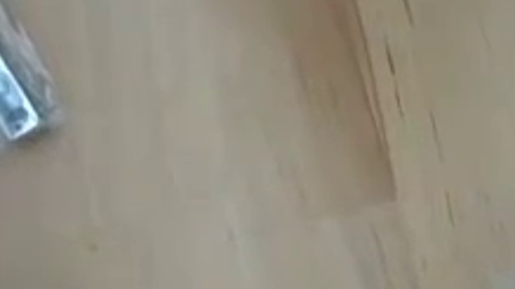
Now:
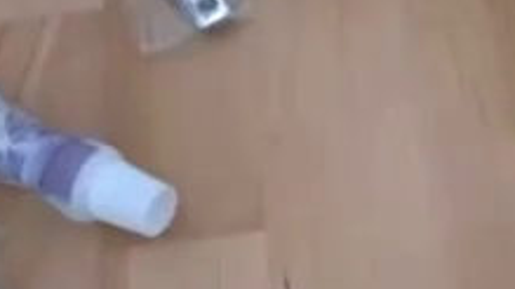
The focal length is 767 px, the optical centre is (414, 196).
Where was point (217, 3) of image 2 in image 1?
[27, 113]
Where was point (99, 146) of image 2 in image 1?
out of view
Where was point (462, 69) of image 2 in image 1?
[280, 156]
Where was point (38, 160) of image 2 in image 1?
out of view
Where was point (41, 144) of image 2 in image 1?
out of view
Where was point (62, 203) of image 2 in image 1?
out of view
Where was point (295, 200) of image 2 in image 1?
out of view
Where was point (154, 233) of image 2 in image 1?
out of view
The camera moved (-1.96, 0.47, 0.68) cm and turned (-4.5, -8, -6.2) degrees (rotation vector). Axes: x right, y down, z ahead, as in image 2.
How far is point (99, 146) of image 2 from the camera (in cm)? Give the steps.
Same point in image 1: out of view, so can't triangulate
Depth ≈ 20.4 cm
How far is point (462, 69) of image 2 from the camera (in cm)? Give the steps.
Same point in image 1: (280, 156)
Lens distortion: small
Corrected for the turn = (280, 156) rotated by (4.5, 8, 6.2) degrees = (396, 88)
Parallax in x = 396 − 462 = -66 px
Pixels from centre = 396 − 414 = -18 px
Depth = (focal length × move right − pixels from centre × move ahead) ÷ parallax = (767 × (-1.96) − (-18) × 0.68) ÷ (-66) = (-1503.32 − (-12.24)) ÷ (-66) = -1491.08 ÷ (-66) = 22.6 cm
